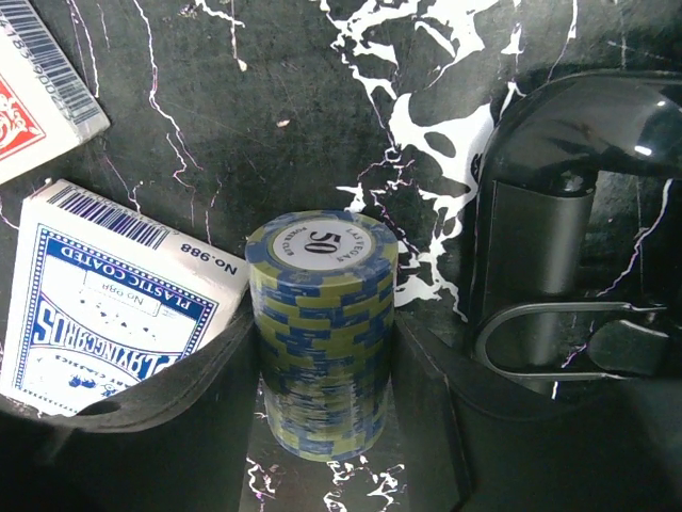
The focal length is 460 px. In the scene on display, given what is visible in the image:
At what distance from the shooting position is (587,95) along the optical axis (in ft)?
0.308

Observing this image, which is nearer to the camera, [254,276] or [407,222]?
[254,276]

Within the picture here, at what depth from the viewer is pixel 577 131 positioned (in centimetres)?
9.7

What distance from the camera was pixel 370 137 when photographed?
126 millimetres

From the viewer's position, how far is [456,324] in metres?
0.158

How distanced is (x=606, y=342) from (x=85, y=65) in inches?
6.17

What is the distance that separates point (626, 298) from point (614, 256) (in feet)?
0.085

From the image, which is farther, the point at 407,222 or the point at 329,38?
the point at 407,222

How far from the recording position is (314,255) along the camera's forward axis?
119mm

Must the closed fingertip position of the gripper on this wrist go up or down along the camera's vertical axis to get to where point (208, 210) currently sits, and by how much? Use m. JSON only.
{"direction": "up", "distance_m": 0.035}

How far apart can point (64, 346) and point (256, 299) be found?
0.259ft

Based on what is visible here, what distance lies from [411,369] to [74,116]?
0.105m

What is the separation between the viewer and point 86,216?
12.8cm

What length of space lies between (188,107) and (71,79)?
30mm

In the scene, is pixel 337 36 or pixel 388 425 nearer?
pixel 337 36

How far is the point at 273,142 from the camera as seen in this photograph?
129 millimetres

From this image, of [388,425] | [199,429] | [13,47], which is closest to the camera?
[199,429]

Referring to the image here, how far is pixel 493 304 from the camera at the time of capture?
0.128 meters

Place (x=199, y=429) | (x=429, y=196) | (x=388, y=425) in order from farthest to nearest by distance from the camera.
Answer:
(x=388, y=425)
(x=429, y=196)
(x=199, y=429)

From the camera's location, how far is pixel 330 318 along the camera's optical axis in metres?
0.114

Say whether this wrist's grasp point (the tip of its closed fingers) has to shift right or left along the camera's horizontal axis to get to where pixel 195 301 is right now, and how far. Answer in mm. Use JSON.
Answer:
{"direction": "left", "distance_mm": 38}

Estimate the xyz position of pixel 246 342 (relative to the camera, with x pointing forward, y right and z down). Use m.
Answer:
(0.122, -0.025, 0.023)

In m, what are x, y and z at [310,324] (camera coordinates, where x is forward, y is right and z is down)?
(0.115, -0.008, 0.017)

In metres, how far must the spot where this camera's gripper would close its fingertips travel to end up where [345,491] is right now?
0.111

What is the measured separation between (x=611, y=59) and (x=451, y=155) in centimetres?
4.3

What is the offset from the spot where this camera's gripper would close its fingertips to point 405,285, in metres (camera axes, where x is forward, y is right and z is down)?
(0.002, 0.026, -0.011)

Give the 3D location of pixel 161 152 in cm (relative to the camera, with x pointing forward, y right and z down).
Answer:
(13.3, -5.2, -3.0)
